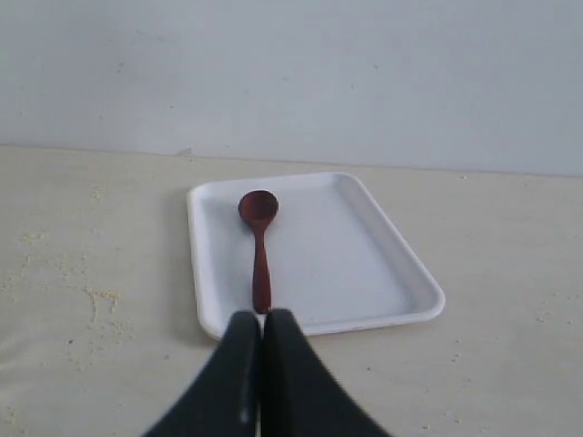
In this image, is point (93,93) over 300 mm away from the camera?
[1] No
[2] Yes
[2] Yes
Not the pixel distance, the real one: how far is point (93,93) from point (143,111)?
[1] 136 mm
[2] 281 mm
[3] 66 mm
[3] 66 mm
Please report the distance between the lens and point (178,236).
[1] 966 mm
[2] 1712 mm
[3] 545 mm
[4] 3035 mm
[3] 545 mm
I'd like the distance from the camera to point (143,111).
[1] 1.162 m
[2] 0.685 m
[2] 0.685 m
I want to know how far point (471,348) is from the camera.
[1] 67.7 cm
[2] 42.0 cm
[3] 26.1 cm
[2] 42.0 cm
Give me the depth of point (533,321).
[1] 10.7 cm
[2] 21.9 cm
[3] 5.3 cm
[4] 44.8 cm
[4] 44.8 cm
